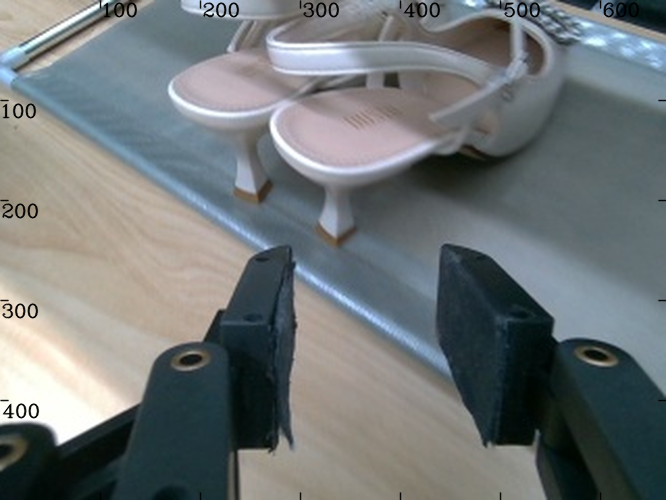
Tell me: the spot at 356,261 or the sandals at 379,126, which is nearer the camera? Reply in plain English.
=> In this photo, of the spot at 356,261 and the sandals at 379,126, the one closer to the camera is the sandals at 379,126.
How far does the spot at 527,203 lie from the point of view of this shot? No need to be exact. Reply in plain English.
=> The estimated depth of the spot at 527,203 from the camera is 232 millimetres.
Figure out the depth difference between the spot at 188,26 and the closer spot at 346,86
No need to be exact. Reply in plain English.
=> The difference in camera distance, the spot at 188,26 minus the spot at 346,86, is 129 millimetres.
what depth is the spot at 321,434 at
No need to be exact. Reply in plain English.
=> The distance from the camera to the spot at 321,434 comes out to 178 millimetres.
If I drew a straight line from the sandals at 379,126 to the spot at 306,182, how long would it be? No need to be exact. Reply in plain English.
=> The estimated distance from the spot at 306,182 to the sandals at 379,126 is 77 millimetres.
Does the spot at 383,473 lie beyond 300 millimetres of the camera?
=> no
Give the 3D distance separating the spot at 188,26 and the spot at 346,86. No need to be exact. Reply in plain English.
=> The spot at 346,86 lies at a distance from the spot at 188,26 of about 194 millimetres.
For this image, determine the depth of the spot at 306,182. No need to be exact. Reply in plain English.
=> The distance from the camera to the spot at 306,182 comes out to 246 millimetres.
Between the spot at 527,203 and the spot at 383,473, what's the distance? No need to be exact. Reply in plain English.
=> Between the spot at 527,203 and the spot at 383,473, the distance is 149 millimetres.
